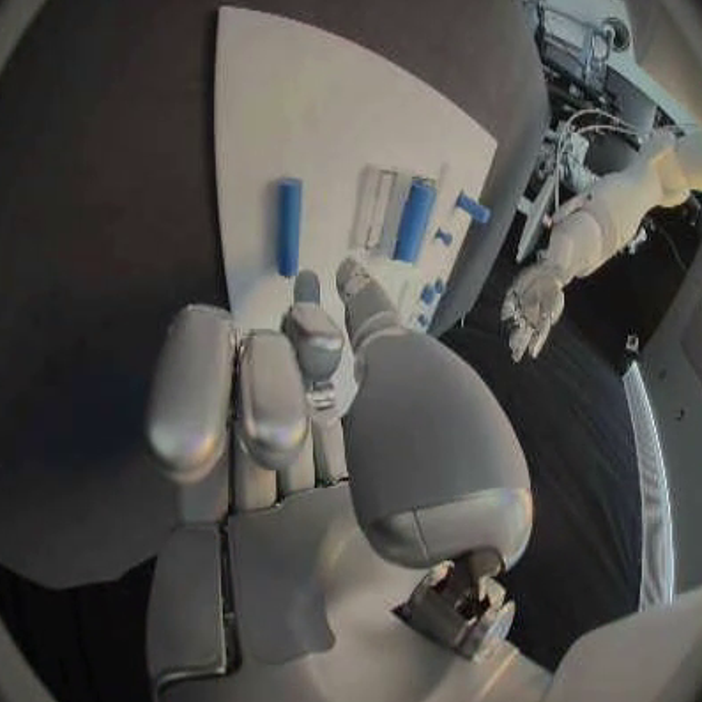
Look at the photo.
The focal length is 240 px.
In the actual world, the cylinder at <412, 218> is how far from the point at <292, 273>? 113 mm
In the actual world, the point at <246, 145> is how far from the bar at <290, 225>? 44 mm
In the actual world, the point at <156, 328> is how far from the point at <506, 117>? 486 mm
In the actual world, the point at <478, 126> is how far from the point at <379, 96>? 191 mm
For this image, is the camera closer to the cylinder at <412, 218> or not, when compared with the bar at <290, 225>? No
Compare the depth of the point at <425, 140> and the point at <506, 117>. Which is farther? The point at <506, 117>
